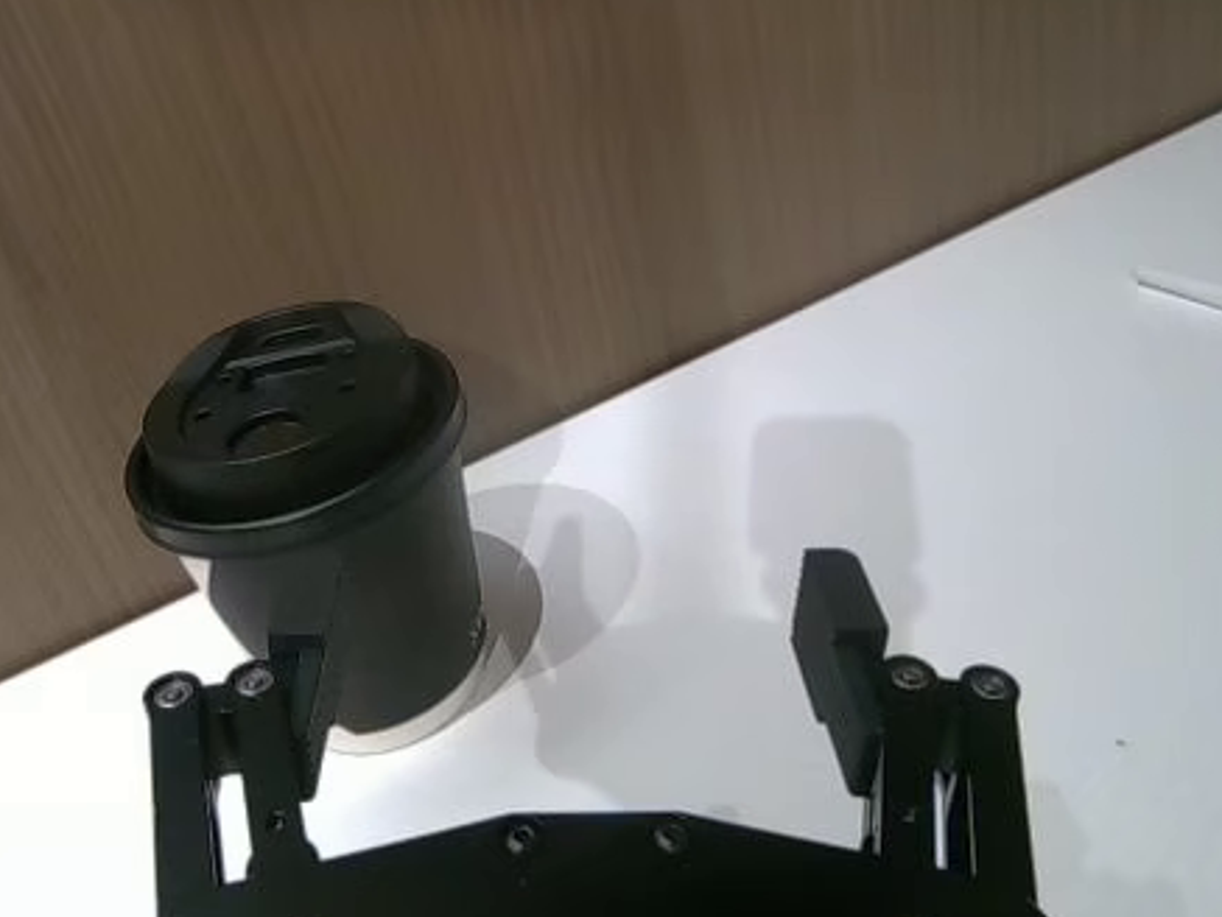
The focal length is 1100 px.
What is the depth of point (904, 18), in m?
0.442
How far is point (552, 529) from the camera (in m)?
0.377
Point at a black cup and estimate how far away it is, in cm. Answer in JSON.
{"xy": [295, 459], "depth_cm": 25.6}
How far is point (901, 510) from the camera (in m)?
0.349
